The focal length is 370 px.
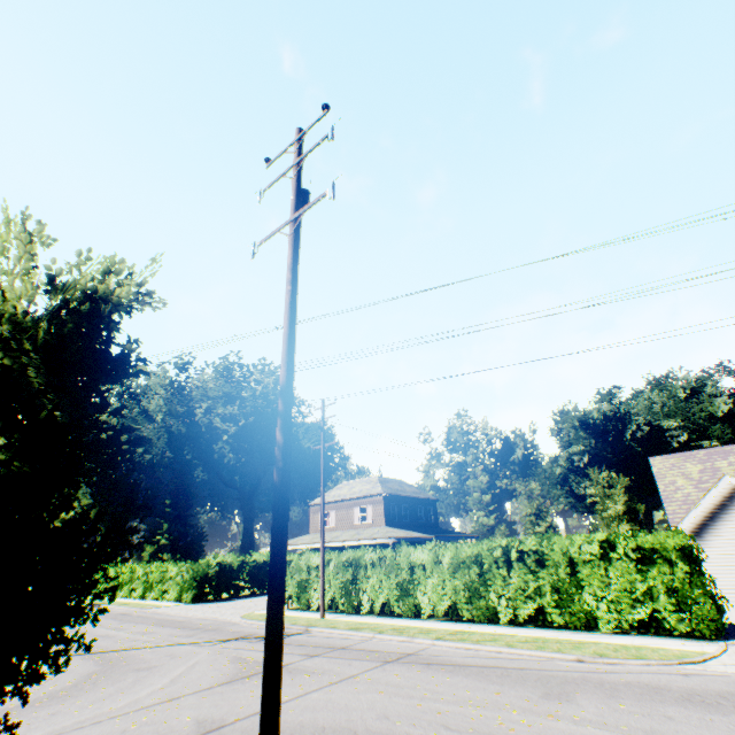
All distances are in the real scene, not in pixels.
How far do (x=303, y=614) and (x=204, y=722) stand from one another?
13755mm

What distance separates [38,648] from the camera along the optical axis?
3352 mm

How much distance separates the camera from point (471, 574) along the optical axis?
1627cm

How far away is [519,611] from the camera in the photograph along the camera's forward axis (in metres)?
14.7

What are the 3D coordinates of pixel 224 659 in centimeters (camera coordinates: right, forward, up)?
(-488, 1253, -997)

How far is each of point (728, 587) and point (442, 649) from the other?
16215 millimetres

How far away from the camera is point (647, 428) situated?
53.5 meters

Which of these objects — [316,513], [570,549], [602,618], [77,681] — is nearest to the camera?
[77,681]

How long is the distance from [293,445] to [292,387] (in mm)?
55397

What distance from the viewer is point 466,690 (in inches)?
343

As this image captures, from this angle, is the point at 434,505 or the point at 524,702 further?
the point at 434,505

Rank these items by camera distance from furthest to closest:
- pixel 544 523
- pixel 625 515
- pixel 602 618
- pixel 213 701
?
pixel 544 523 → pixel 625 515 → pixel 602 618 → pixel 213 701

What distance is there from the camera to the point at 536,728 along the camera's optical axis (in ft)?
22.4

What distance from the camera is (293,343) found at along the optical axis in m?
6.14

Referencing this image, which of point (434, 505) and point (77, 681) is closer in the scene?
point (77, 681)

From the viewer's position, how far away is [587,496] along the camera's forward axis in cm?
5238

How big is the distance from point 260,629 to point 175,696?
29.1 ft

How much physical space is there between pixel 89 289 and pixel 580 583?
17.2 m

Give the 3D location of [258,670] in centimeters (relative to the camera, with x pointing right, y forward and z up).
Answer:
(-331, 1121, -923)

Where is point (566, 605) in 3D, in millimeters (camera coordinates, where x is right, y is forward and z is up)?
(7548, 13922, -9027)

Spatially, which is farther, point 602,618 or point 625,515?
point 625,515

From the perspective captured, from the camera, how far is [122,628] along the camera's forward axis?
19562 millimetres

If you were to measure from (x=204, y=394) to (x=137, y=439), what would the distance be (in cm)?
6566
